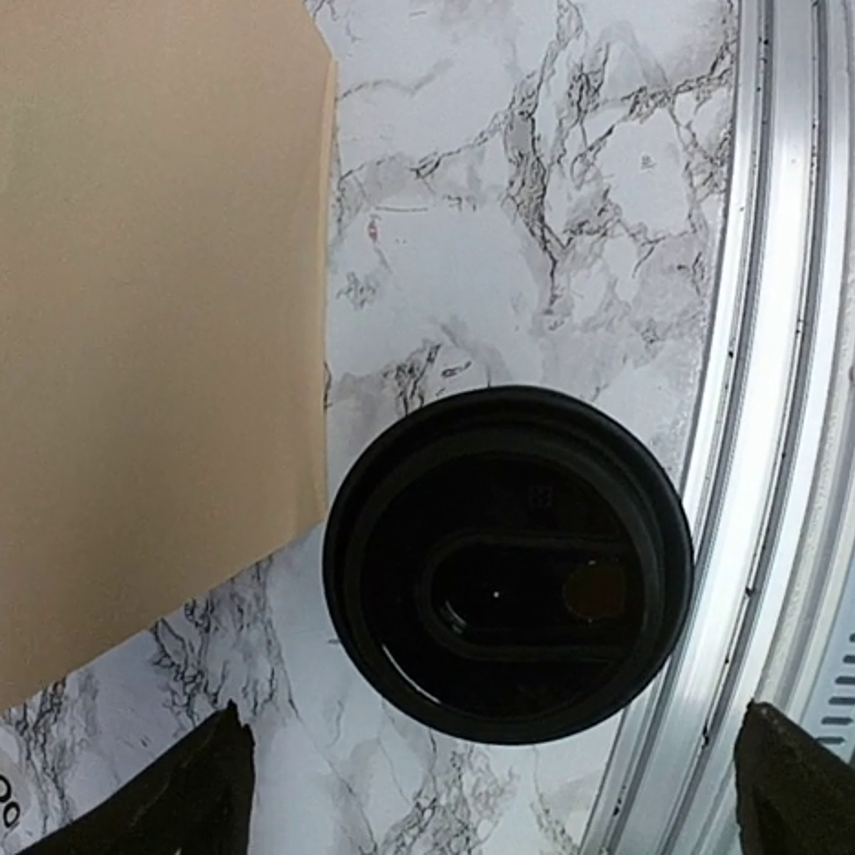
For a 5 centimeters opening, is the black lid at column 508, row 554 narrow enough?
no

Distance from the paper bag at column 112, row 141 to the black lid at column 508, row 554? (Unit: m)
Somewhere around 0.122 meters.

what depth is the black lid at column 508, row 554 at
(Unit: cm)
Looks like 13.1 centimeters.

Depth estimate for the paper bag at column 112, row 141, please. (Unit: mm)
101 millimeters.

